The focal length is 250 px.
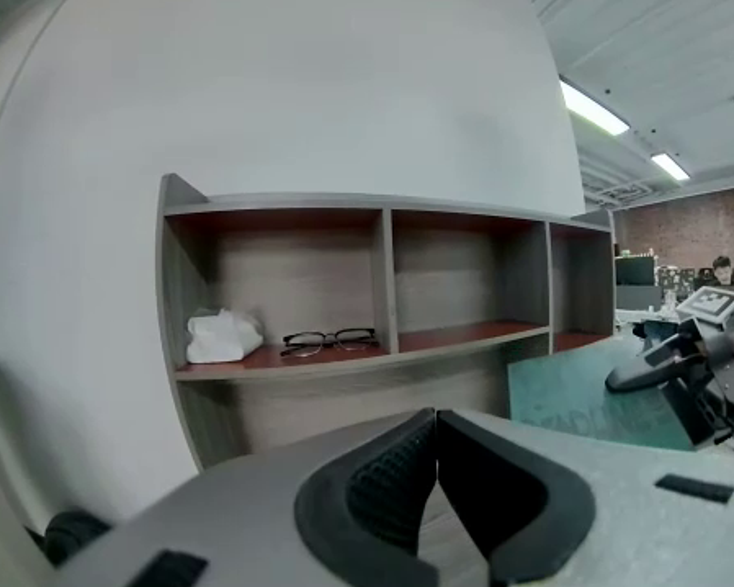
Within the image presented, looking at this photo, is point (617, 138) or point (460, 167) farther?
point (617, 138)

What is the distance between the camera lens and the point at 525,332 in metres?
0.363

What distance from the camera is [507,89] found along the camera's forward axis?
0.482 metres

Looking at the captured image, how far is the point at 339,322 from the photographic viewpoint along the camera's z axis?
44.8 cm

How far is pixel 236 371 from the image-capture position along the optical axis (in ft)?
1.010

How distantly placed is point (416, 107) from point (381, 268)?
389 mm

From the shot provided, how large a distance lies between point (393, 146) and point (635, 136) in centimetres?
367.0

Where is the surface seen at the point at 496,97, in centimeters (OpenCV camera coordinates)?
(30.5, -52.0, 47.9)

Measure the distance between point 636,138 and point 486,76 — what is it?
133.32 inches

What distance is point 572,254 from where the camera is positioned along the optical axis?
511 millimetres

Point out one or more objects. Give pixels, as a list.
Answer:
- book [582,399]

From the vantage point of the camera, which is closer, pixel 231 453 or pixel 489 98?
pixel 231 453

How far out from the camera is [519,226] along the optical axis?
41.3 cm

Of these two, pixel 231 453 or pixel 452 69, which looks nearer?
pixel 231 453

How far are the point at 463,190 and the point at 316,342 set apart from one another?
42.1cm

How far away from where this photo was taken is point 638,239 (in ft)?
9.716

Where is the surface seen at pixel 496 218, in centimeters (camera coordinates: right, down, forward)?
(21.8, -13.3, 37.5)

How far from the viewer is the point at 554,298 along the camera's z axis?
52.1cm
